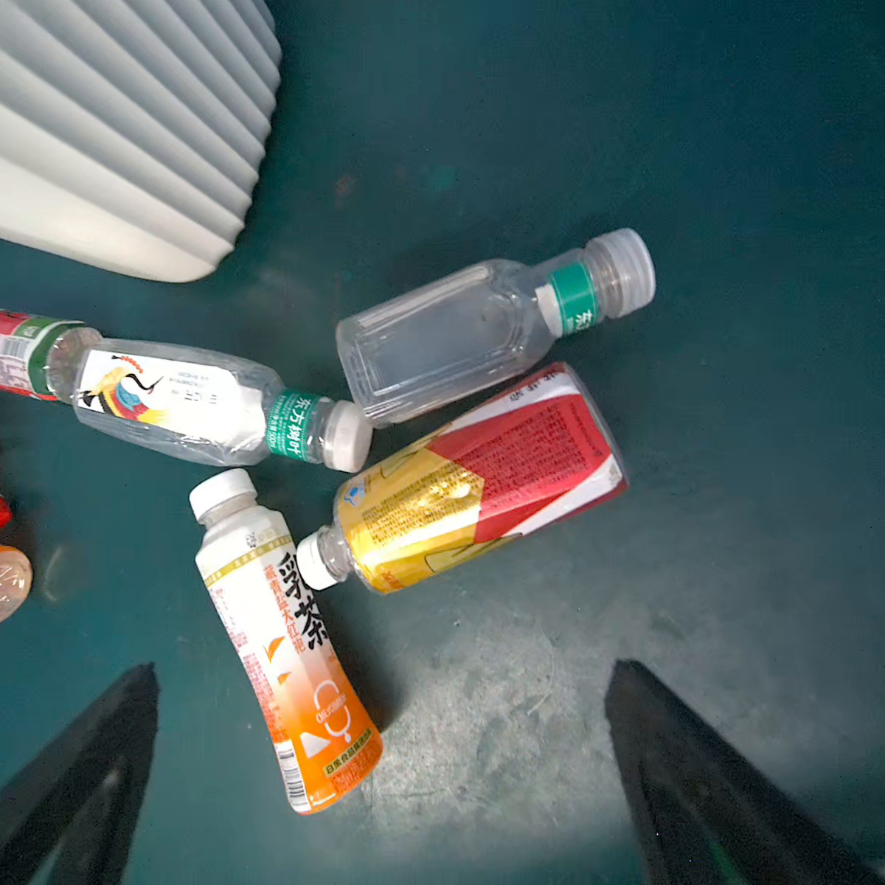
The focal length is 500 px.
What is the up/down distance the TCP must travel in the tool frame to align with the white-capped orange bottle at (328, 745)? Report lengths in centimeters. Roughly is fine.
19 centimetres down
How far away along the pointing direction is the white-capped orange bottle at (328, 745) from the gripper fingertips? Report lengths in centimeters. Roughly is fine.
Approx. 10 centimetres
The white-capped orange bottle at (328, 745), relative to the gripper: left side or right side?
Left
